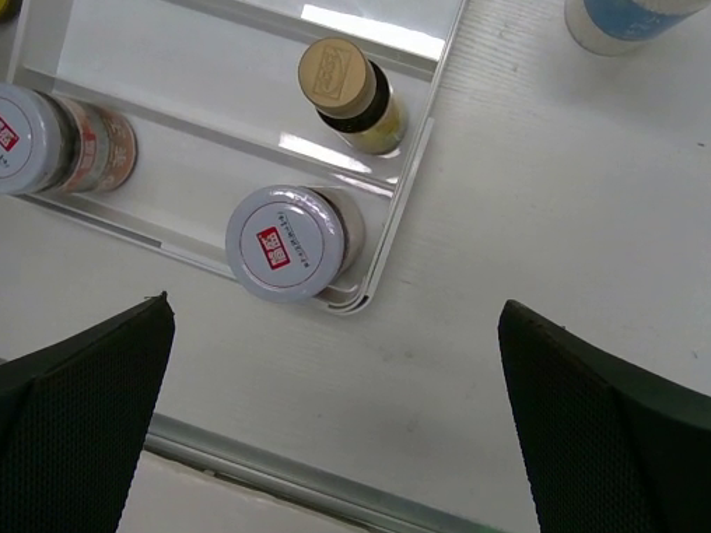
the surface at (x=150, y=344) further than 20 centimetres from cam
no
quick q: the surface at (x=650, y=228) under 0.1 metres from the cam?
no
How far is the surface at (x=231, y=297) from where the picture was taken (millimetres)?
I'd estimate 400 millimetres.
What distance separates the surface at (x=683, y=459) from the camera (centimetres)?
About 6.6 centimetres.
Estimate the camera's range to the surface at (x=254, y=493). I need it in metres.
The depth is 0.422 metres.
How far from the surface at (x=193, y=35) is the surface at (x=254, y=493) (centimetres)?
Straight line: 33.6 centimetres.
